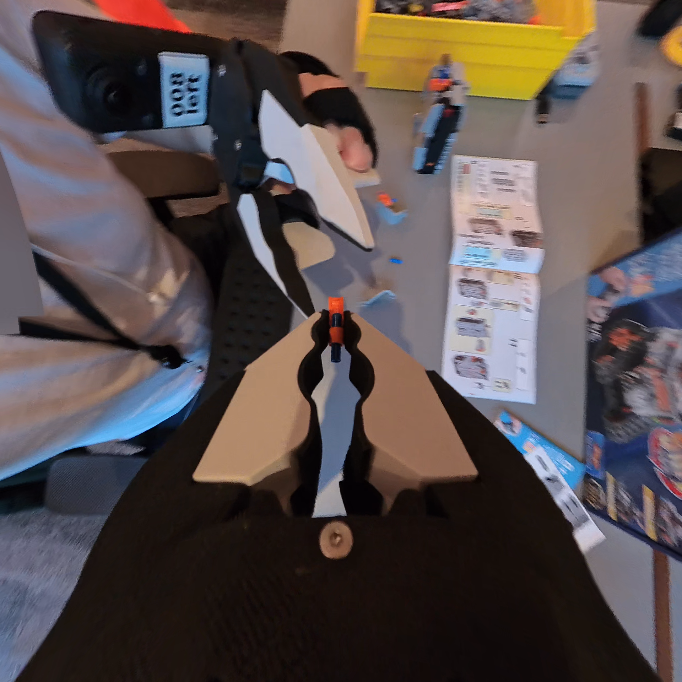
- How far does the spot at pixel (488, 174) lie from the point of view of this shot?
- Approximately 438mm.
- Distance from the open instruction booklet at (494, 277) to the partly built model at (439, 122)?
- Approximately 211mm.
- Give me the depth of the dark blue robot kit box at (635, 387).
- Approximately 323mm.
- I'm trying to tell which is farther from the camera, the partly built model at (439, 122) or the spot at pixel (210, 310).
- The spot at pixel (210, 310).
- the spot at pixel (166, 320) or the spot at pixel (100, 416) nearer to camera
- The spot at pixel (100, 416).
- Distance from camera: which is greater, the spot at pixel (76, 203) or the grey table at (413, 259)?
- The grey table at (413, 259).
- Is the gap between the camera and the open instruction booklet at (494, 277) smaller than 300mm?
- Nope.
